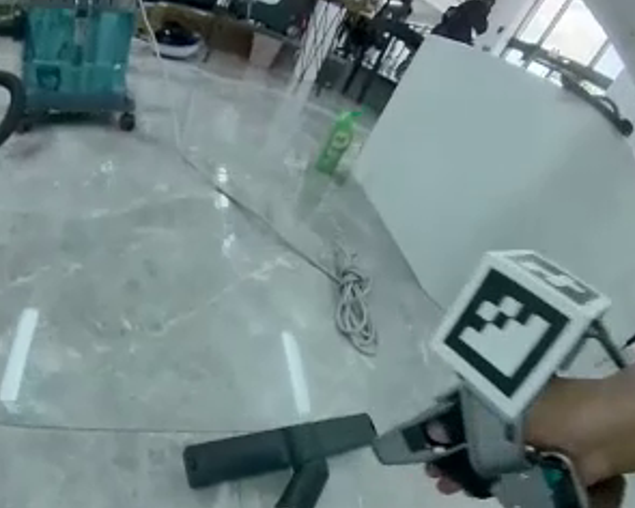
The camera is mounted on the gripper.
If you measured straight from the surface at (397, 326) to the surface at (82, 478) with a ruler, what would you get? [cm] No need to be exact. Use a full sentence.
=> The vector from the surface at (397, 326) to the surface at (82, 478) has a length of 63 centimetres.
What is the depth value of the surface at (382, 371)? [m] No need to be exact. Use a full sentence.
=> The depth of the surface at (382, 371) is 0.56 metres.
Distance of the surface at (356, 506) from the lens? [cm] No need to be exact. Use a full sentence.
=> The camera sees the surface at (356, 506) at a depth of 34 centimetres.
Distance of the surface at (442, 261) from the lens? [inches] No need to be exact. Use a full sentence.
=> The distance between the lens and the surface at (442, 261) is 34 inches.
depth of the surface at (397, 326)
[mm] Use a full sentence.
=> The distance from the camera to the surface at (397, 326) is 694 millimetres.
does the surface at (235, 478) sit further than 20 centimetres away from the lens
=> yes
